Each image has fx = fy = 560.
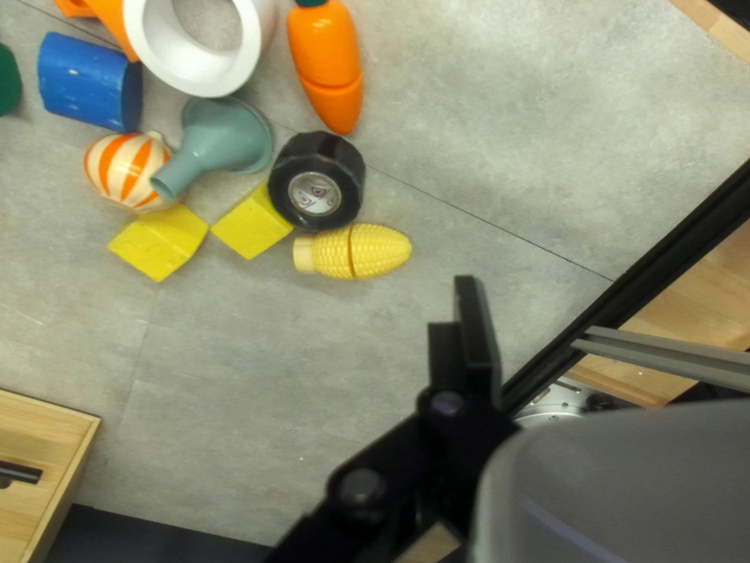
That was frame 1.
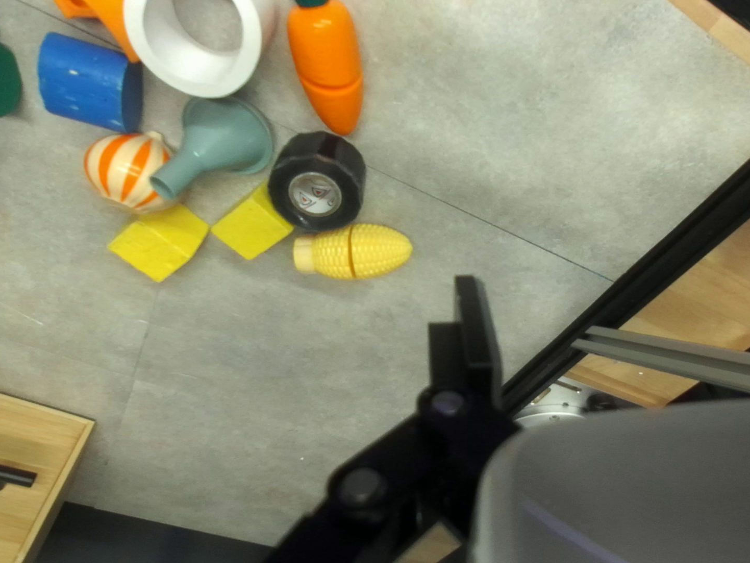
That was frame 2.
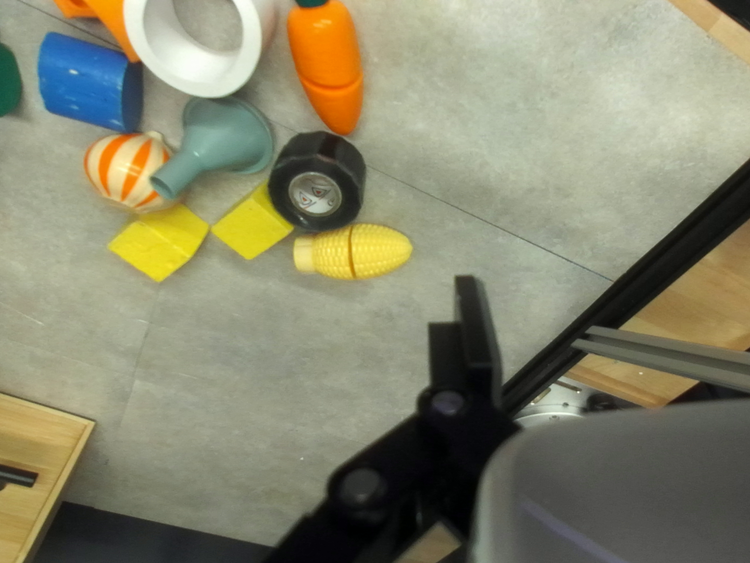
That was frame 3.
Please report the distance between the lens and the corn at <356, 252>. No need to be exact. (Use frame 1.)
37 centimetres.
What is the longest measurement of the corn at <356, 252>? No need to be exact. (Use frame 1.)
8 centimetres.
